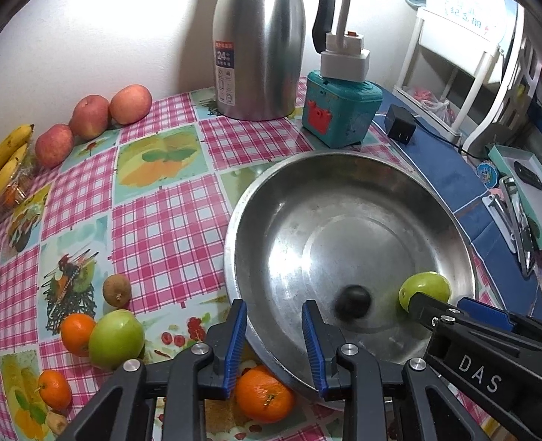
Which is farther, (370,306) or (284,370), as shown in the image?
(370,306)

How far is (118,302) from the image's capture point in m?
0.14

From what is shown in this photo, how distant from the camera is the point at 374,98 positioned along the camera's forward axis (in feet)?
0.73

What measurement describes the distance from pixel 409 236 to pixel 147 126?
1.256ft

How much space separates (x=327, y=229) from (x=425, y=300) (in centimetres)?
11.1

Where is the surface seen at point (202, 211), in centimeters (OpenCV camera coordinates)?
(-6.5, -0.9, 21.3)

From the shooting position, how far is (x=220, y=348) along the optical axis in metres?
0.07

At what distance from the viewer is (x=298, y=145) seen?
280mm

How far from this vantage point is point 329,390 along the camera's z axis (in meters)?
0.06

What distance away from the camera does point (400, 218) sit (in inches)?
8.73

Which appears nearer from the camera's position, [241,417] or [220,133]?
[241,417]

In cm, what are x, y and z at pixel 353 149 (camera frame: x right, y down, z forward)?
(11.0, -9.8, 28.9)

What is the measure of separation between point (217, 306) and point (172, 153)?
0.19 metres

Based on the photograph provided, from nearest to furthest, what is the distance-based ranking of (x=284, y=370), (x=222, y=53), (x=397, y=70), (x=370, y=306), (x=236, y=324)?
1. (x=236, y=324)
2. (x=284, y=370)
3. (x=370, y=306)
4. (x=222, y=53)
5. (x=397, y=70)

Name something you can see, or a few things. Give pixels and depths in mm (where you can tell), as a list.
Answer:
- checked cloth [163, 228]: 199 mm
- steel jug [259, 52]: 230 mm
- plain white wall [81, 48]
- white rack [466, 52]

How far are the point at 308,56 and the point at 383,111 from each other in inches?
7.87

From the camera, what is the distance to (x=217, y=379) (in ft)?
0.19

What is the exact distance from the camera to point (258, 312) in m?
0.14
